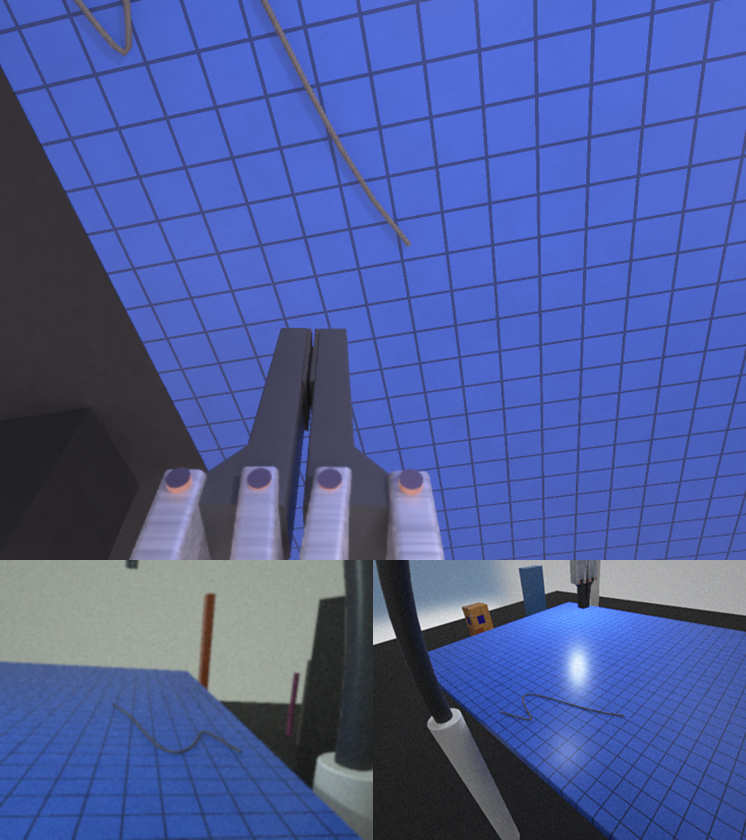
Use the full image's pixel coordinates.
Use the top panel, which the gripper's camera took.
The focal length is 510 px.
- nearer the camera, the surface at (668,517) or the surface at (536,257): surface at (536,257)
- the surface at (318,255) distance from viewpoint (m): 0.44
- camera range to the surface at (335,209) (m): 0.42
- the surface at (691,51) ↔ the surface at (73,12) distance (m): 0.43
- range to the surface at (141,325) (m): 0.47
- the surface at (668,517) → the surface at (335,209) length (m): 0.58
